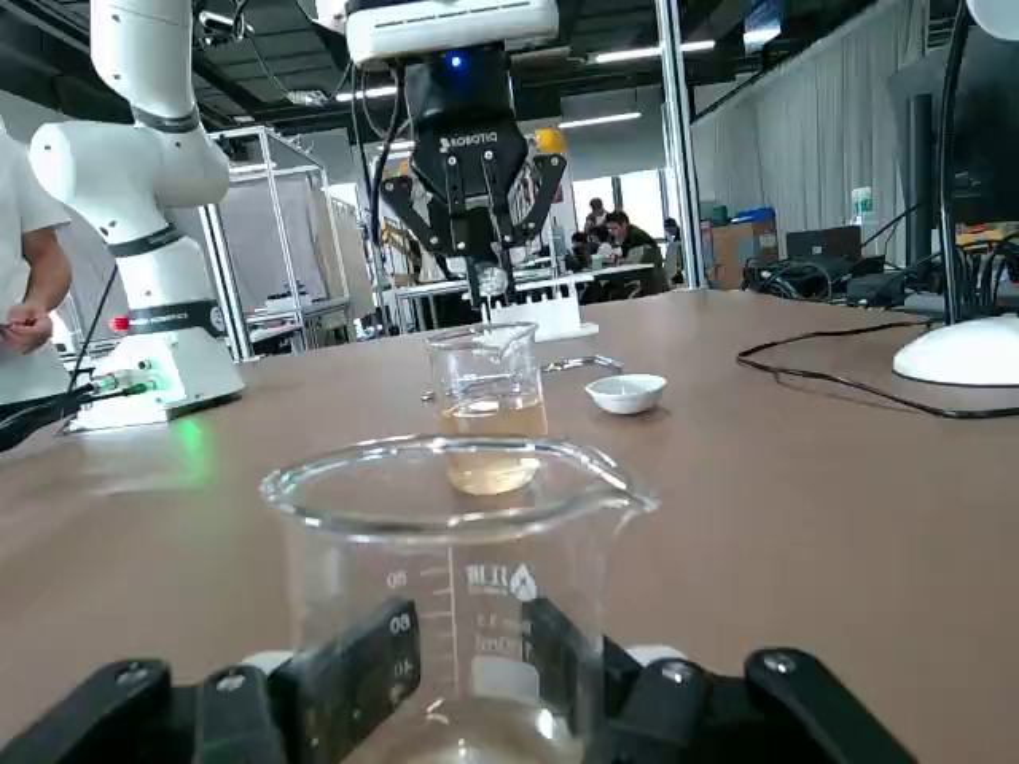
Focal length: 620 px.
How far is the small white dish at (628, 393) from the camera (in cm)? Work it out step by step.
True size ≈ 5.7 cm
Edge pixels: (591, 394), (661, 394)
Apparent size = 661 − 591 = 70 px
Depth = focal length × true size / apparent size = 620 × 5.7 / 70 = 50.5 cm
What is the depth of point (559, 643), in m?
0.111
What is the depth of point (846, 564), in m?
0.256
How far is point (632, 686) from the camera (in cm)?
10.3
